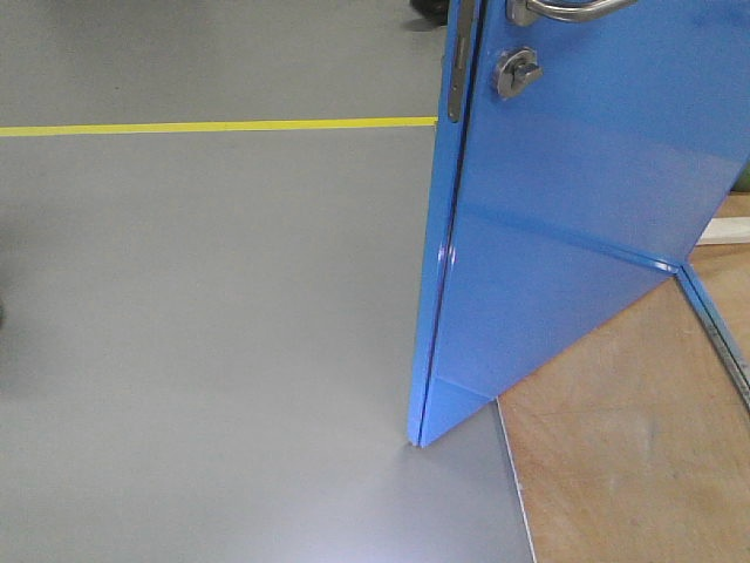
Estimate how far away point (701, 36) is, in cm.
83.5
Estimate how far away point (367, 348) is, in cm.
152.2
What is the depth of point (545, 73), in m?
0.677
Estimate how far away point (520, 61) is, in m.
0.616
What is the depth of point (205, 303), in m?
1.613
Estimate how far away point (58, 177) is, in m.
2.026
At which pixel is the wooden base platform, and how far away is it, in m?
(633, 447), 1.321 m
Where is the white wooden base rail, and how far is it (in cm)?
(720, 230), 169.8 cm
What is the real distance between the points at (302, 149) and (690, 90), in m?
1.366
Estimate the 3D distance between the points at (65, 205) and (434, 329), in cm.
148.1
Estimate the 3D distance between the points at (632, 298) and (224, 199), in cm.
128.2
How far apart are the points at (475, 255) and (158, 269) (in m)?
1.173
